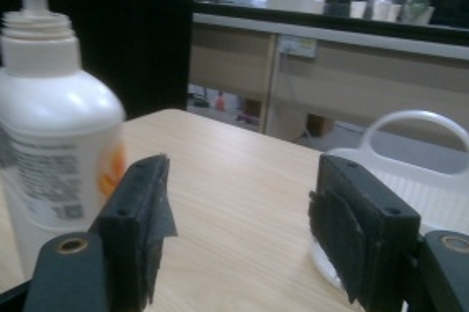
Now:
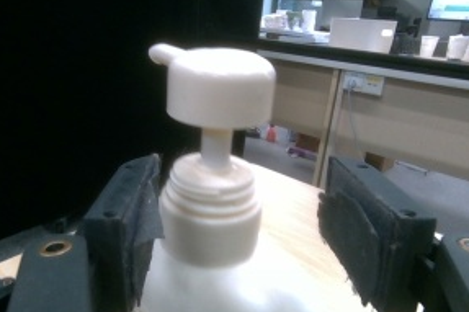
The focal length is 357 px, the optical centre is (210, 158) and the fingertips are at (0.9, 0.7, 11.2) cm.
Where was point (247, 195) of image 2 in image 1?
[55, 26]
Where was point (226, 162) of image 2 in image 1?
[42, 6]
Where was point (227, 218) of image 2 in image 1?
[37, 40]
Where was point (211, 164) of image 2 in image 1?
[31, 10]
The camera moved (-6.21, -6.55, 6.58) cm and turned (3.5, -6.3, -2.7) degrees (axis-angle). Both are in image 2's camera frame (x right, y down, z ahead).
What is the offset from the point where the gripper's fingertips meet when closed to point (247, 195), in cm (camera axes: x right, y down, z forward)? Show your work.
In image 1: (55, 26)
Lens distortion: small
Without the rotation = (55, 26) rotated by (-3.5, 6.3, 2.7) degrees = (108, 49)
Shift in y = 49 - 195 = -146 px
Pixels from centre = 49 - 158 = -109 px
Depth = (focal length * move down - pixels from centre * move ahead) / shift = (357 * (-6.55) - (-109) * 6.58) / (-146) = (-2338.35 - (-717.22)) / (-146) = -1621.13 / (-146) = 11.1 cm
Right of the camera = (x - centre x) * depth / focal length = (247 - 210) * 11.1 / 357 = 1.2 cm
Down from the camera = (y - centre y) * depth / focal length = (195 - 158) * 11.1 / 357 = 1.2 cm
Offset = (right, down, depth) - fingertips = (1.2, 1.2, 11.1) - (0.9, 0.7, 11.2) = (0.3, 0.5, -0.1) cm
Would the fingertips close on that exact spot? yes
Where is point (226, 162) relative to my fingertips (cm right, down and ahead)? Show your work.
In image 1: (42, 6)
Lens distortion: small
Without the rotation = (42, 6) rotated by (-3.5, 6.3, 2.7) degrees = (97, 31)
Shift in y = 31 - 162 = -131 px
Pixels from centre = 31 - 158 = -127 px
Depth = (focal length * move down - pixels from centre * move ahead) / shift = (357 * (-6.55) - (-127) * 6.58) / (-131) = (-2338.35 - (-835.66)) / (-131) = -1502.69 / (-131) = 11.5 cm
Right of the camera = (x - centre x) * depth / focal length = (226 - 210) * 11.5 / 357 = 0.5 cm
Down from the camera = (y - centre y) * depth / focal length = (162 - 158) * 11.5 / 357 = 0.1 cm
Offset = (right, down, depth) - fingertips = (0.5, 0.1, 11.5) - (0.9, 0.7, 11.2) = (-0.4, -0.6, 0.3) cm
Would the fingertips close on that exact spot? yes
